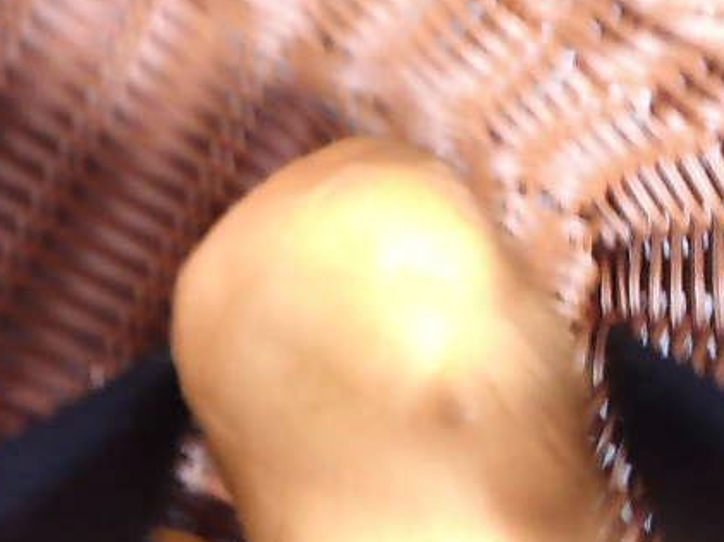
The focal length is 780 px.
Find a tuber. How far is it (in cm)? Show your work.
Location: (391, 369)
Edge pixels: (202, 429), (578, 350)
Span in the image = sqrt((578 - 202)**2 + (429 - 350)**2) = 384 px
True span ~ 5.1 cm
Depth = focal length * true span / span in the image = 780 * 5.1 / 384 = 10.4 cm
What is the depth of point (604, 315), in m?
0.223
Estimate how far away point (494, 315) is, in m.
0.100
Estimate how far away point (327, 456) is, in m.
0.095
